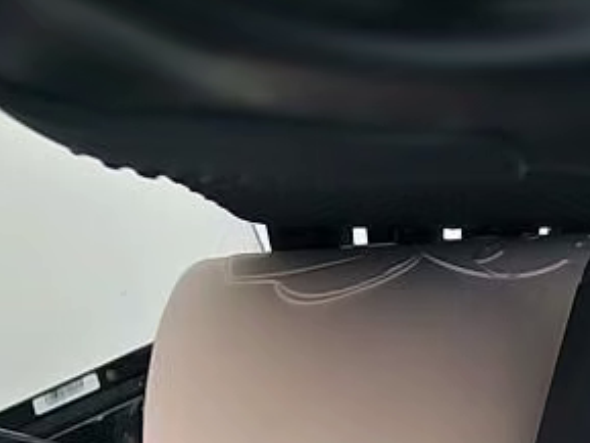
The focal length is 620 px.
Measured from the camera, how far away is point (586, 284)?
0.07 metres

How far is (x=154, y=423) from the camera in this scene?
10.0 centimetres

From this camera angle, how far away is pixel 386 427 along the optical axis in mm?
85

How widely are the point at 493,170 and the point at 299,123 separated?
19 mm

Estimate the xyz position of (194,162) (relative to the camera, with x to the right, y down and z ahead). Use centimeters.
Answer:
(-0.9, -0.5, 6.8)

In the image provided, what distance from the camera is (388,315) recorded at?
0.09 m

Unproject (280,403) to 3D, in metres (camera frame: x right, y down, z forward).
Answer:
(-0.003, 0.027, 0.092)

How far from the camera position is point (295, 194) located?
0.09 meters

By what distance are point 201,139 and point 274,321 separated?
0.133ft

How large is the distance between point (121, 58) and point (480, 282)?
2.12 inches

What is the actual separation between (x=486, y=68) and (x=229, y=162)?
0.092 ft

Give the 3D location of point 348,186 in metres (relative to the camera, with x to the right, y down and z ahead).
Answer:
(0.006, -0.004, 0.070)

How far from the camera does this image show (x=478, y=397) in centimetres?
8.1

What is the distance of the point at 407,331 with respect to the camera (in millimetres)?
90

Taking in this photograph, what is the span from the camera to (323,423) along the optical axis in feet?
0.29

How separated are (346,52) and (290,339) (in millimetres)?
53

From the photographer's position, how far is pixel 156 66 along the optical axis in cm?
5.7

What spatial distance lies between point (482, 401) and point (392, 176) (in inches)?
1.38
